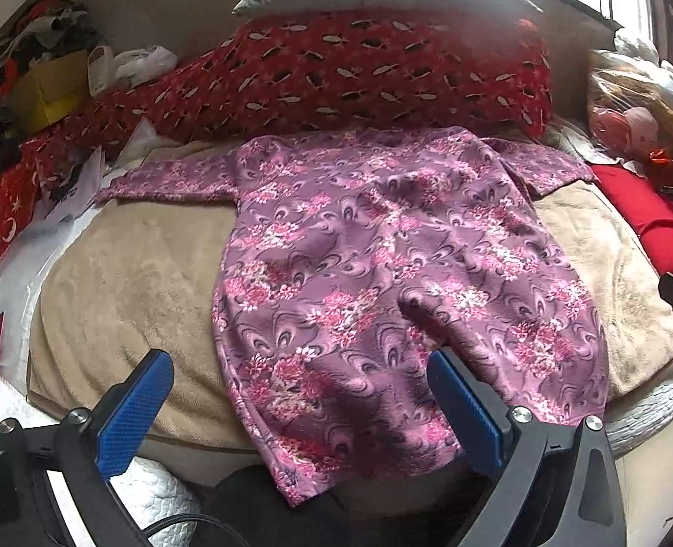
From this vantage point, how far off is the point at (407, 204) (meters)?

0.353

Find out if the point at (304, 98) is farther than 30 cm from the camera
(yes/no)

Yes

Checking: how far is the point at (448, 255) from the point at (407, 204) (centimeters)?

8.6

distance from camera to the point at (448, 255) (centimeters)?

30.6

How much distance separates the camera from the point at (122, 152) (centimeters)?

55.7

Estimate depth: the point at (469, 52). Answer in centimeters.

48.5

